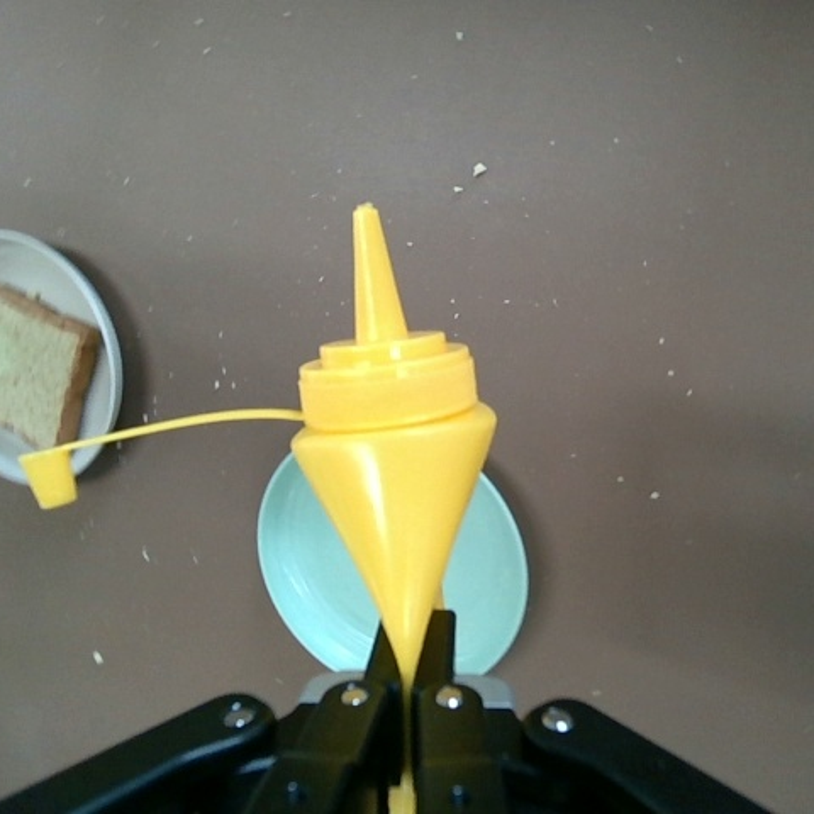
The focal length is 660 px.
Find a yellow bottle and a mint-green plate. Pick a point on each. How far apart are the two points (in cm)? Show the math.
Yellow bottle: pixel (390, 445), depth ≈ 13.7 cm
Mint-green plate: pixel (319, 594), depth ≈ 49.0 cm
Difference in the image plane ≈ 16.1 cm
Depth difference = 49.0 - 13.7 = 35.3 cm
Total distance = sqrt(difference in the image plane^2 + depth difference^2) = sqrt(16.1^2 + 35.3^2) = 38.8 cm
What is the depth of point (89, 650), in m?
0.59
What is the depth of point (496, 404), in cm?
42.7
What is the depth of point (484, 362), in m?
0.42
